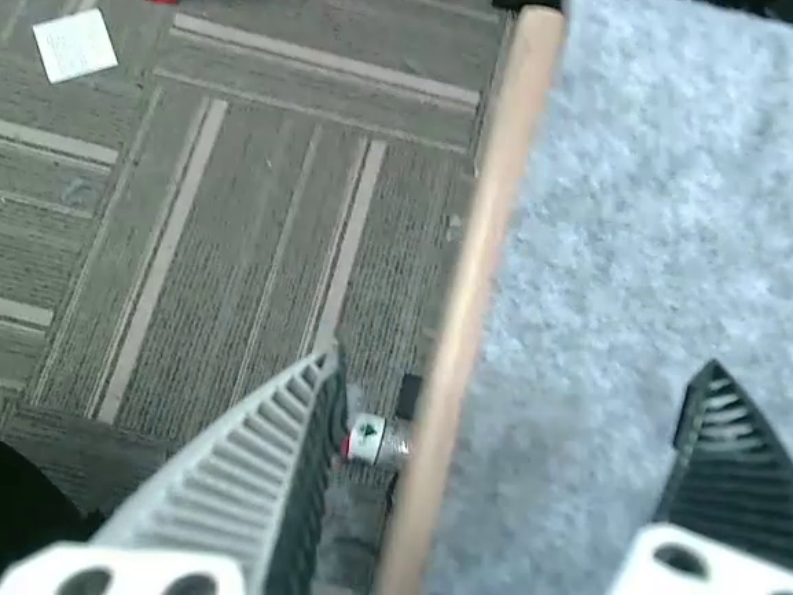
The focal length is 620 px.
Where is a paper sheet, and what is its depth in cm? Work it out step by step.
Location: (74, 46)
Opposite edges: (40, 55), (109, 35)
Apparent size = sqrt((109 - 40)^2 + (55 - 35)^2) = 72 px
Actual size ≈ 10.5 cm
Distance from the camera = focal length * actual size / apparent size = 620 * 10.5 / 72 = 90.4 cm
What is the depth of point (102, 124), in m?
0.91
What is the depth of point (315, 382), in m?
0.11
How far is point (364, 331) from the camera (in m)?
0.89
